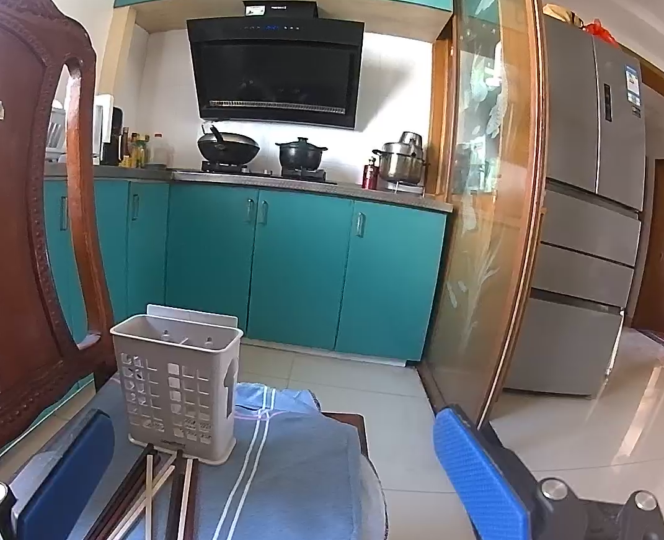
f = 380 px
Q1. What's the depth of the steel fridge located at (585, 208) in this frame, in feet?
A1. 4.7ft

Q2. Camera distance of point (191, 436), in feet?
A2. 1.3ft

Q3. Along the viewing direction, how far away is point (271, 123), in feet?
A3. 6.7ft

Q4. Give the 3D distance separating the steel fridge located at (585, 208) and the black hood located at (274, 66). Use feet.
A4. 5.4ft

Q5. I'd like the distance from the camera to the black hood located at (274, 66). Use feet.
A5. 5.8ft

Q6. Taking depth into account, what's the distance between point (410, 85) and point (271, 123), in feet?
A6. 2.8ft

Q7. Does point (541, 106) fall at a range of less than 4ft from the camera? (yes/no)
A7. yes

